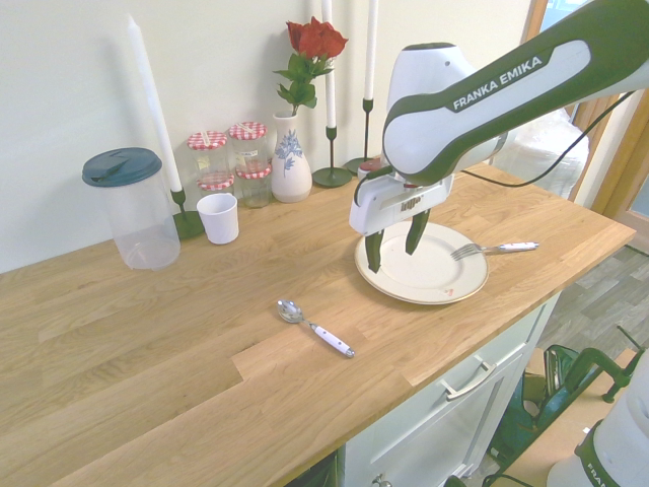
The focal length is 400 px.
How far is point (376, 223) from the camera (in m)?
0.588
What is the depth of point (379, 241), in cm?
62.9
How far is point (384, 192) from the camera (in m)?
0.564
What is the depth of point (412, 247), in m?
0.708
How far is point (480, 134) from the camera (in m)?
0.373
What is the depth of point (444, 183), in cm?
64.9
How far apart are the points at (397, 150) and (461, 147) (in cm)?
7.1
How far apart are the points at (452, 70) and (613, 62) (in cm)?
20.5
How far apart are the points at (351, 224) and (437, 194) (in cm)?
16.6
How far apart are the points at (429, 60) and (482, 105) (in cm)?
15.0
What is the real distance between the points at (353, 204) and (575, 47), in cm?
32.5
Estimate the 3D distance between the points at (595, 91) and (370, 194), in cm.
28.8
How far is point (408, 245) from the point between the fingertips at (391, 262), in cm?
4.5
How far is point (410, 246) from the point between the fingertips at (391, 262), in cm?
4.5
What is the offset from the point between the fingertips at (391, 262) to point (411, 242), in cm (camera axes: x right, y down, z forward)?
3.5, -3.4, 0.3
